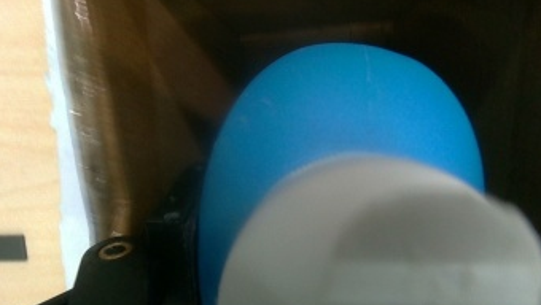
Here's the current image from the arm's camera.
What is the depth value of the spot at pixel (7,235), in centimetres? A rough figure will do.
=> 26
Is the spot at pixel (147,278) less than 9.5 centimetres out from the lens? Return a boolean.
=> True
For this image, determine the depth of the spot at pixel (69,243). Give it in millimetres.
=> 258
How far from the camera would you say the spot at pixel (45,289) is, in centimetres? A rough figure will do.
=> 26
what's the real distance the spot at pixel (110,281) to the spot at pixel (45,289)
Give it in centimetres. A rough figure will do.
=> 25
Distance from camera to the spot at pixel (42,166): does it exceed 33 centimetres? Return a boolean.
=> False
